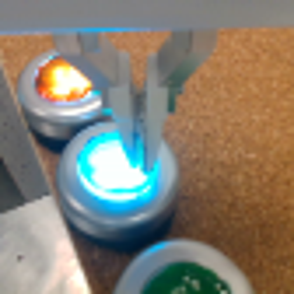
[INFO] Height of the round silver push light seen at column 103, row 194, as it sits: 4.3 centimetres.
